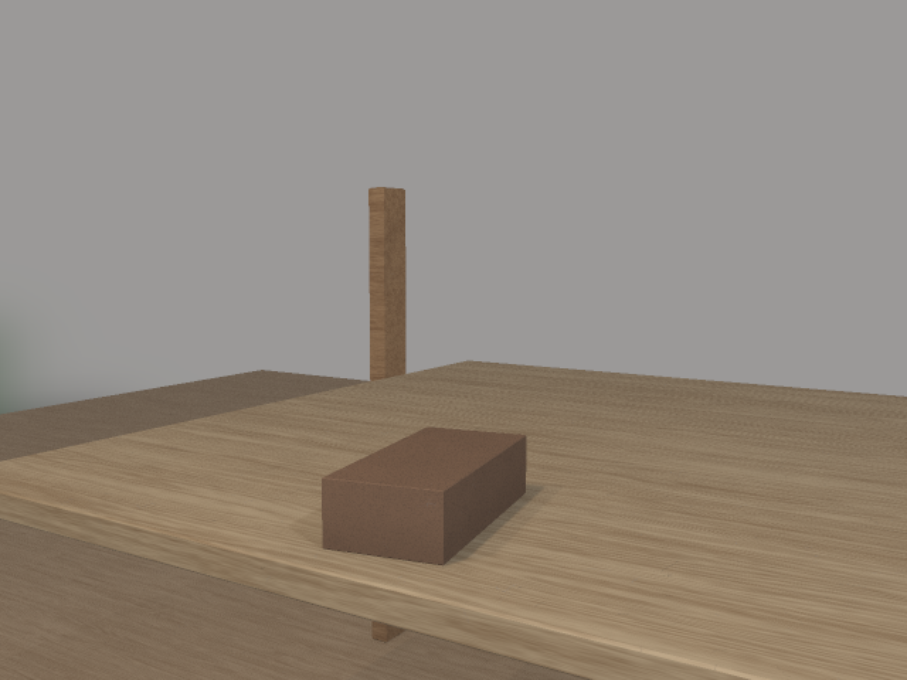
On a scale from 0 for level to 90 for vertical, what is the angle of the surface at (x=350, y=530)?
90 degrees.
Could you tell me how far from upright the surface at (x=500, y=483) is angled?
0 degrees.
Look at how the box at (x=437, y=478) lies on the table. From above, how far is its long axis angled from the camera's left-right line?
69 degrees.
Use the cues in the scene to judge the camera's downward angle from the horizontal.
6 degrees.
